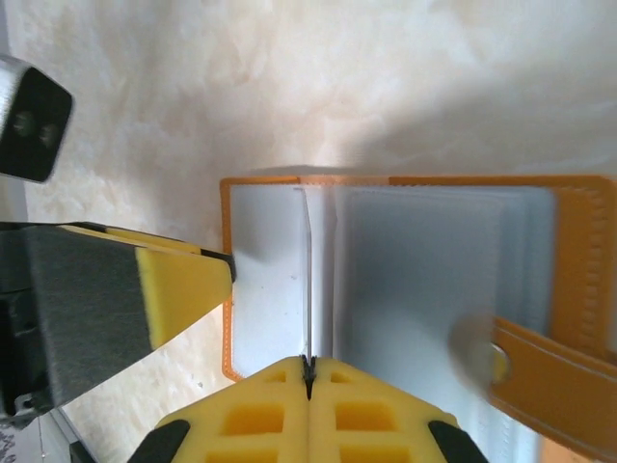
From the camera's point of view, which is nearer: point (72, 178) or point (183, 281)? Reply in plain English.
That's point (183, 281).
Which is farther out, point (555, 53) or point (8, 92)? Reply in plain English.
Point (8, 92) is the farther one.
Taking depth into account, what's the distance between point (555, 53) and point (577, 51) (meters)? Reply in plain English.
~0.005m
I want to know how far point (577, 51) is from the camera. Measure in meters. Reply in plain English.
0.090m from the camera.
